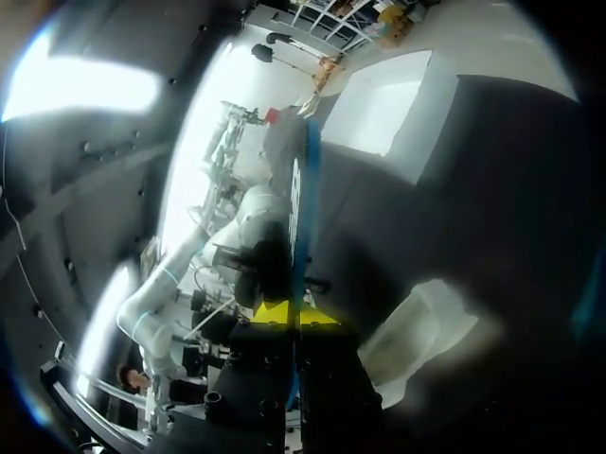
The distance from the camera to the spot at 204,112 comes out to 3.47 m.
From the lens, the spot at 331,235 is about 0.56 m away.
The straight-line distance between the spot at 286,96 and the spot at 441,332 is 4.74 m.
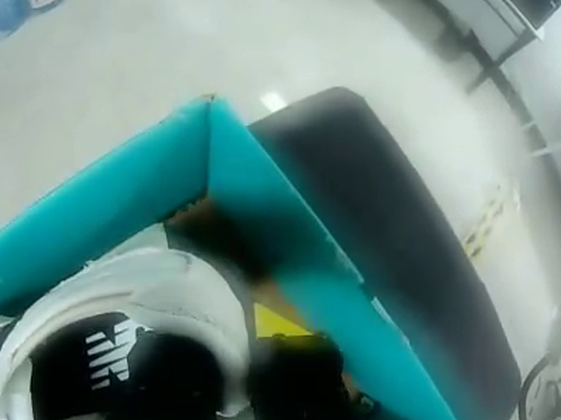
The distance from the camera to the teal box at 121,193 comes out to 0.16 m.
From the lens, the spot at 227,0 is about 1.36 m away.
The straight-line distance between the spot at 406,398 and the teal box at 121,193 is 0.24 m.
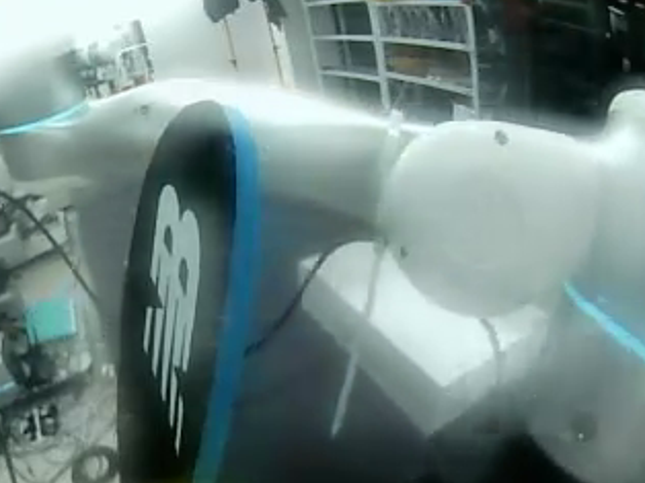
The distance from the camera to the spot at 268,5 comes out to 4.39 m.
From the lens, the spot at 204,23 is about 4.17 m away.
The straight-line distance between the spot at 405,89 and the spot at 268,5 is 1.74 m.
